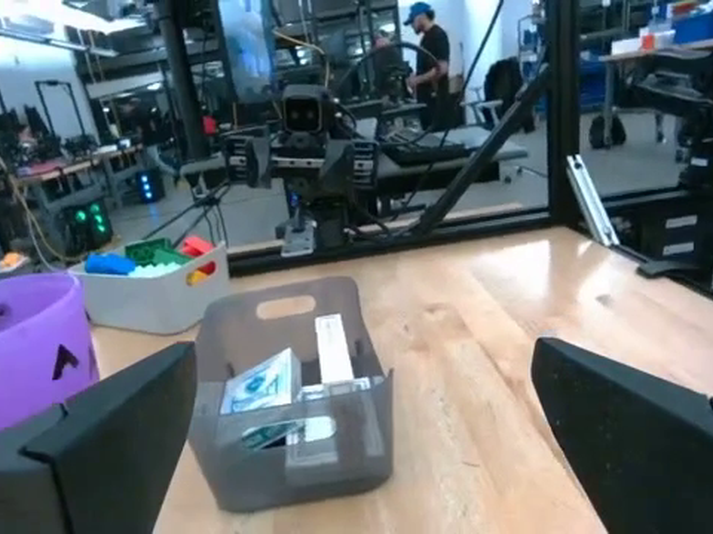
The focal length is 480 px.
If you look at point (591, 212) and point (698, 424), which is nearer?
point (698, 424)

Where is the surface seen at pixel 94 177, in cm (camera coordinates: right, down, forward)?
(-269.4, -92.4, 472.9)

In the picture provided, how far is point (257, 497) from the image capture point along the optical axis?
11.77 inches

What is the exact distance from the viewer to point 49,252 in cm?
410.8

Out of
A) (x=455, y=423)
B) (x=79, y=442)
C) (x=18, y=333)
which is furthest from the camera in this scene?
(x=455, y=423)

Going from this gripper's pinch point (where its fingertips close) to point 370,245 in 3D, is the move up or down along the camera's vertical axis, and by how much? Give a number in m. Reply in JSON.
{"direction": "up", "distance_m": 0.053}

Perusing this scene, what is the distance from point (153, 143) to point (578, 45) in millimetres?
4812

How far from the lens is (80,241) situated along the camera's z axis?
4427 millimetres

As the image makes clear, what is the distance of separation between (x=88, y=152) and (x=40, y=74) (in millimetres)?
791

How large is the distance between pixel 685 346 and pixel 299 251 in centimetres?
50.1

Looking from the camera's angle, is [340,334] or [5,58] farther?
[5,58]

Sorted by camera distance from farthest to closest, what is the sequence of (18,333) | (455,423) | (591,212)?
(591,212) → (455,423) → (18,333)

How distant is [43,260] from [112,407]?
4801 millimetres

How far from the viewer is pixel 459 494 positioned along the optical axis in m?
0.303

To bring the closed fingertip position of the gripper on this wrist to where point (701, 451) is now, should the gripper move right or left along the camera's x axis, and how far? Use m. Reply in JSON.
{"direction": "right", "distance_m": 0.046}

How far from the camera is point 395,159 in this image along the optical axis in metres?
1.107

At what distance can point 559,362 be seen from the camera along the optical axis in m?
0.100

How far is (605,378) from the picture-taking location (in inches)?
3.40

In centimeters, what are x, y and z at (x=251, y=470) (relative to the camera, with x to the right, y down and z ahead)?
(-6.4, 12.5, 28.9)

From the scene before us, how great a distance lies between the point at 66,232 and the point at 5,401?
188.11 inches

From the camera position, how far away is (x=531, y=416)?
1.195 feet

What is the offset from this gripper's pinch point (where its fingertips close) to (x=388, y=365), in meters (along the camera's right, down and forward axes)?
(0.028, 0.072, 0.342)

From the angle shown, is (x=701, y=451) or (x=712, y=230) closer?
(x=701, y=451)

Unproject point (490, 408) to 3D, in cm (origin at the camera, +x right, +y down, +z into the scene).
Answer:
(10.2, 10.9, 37.7)

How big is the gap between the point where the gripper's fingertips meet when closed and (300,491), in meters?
0.231

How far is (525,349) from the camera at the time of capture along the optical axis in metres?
0.451

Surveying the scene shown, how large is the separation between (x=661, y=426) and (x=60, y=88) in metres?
5.502
